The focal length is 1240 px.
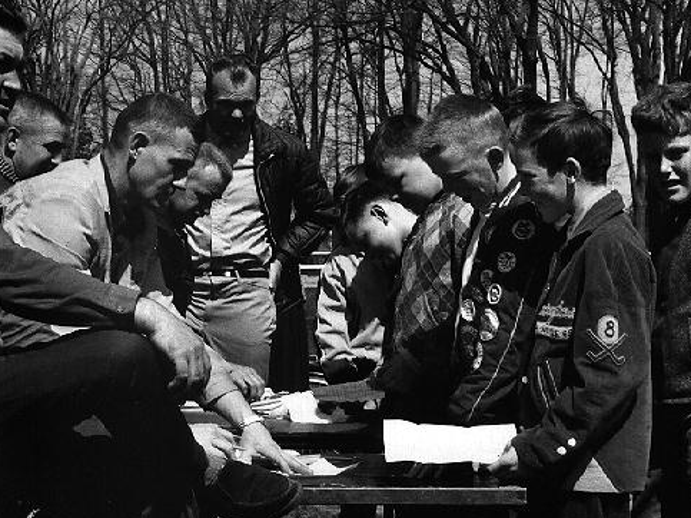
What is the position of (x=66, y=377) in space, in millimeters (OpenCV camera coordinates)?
(-643, 272, 2847)

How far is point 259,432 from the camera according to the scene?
11.4 feet

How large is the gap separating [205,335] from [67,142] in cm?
131

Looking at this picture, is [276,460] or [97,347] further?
[276,460]

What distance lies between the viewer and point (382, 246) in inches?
202

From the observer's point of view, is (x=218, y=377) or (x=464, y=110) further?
(x=464, y=110)

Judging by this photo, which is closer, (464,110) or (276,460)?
(276,460)

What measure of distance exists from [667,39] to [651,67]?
0.49 m

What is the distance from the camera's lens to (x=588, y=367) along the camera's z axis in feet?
10.9

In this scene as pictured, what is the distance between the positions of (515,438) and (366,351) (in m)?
2.44

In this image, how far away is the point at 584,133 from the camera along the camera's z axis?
11.8ft

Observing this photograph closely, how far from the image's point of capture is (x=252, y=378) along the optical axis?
403cm

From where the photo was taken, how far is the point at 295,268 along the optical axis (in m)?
6.93

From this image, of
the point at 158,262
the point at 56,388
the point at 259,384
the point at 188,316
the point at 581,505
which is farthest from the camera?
the point at 188,316

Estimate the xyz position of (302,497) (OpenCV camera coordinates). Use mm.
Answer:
(-111, 613, 3204)

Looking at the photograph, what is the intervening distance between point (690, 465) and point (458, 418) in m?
0.73

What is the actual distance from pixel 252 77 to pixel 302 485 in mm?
3500

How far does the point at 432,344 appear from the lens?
423 cm

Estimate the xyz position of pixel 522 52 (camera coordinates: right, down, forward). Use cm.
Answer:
(289, -337, 2035)

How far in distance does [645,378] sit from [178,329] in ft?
4.22

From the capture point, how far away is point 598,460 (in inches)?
133

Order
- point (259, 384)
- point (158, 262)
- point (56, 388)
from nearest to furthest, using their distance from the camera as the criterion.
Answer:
point (56, 388), point (259, 384), point (158, 262)

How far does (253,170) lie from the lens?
6.58 m
